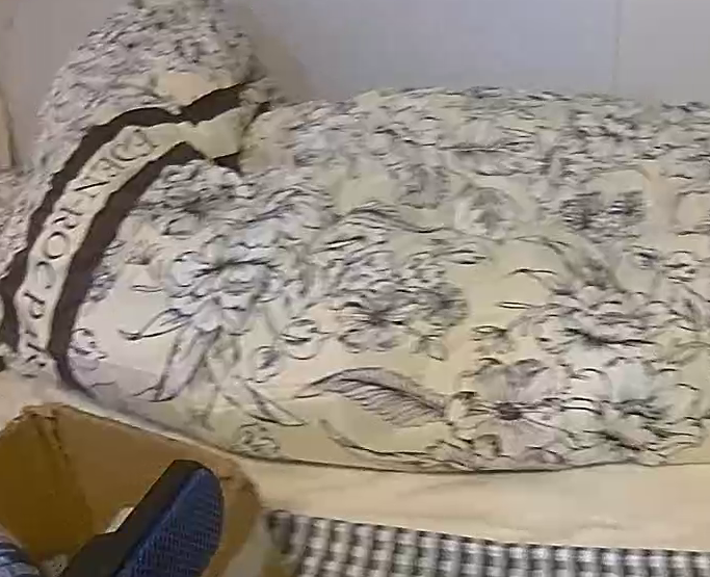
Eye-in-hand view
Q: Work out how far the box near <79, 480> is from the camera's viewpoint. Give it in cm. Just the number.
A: 51.0
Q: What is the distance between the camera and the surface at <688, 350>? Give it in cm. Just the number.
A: 52.1
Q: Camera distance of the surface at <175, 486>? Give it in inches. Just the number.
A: 4.2
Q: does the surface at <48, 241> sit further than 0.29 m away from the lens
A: Yes.
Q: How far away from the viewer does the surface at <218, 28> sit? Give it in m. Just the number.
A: 1.007
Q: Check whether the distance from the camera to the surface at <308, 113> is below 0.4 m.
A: No.
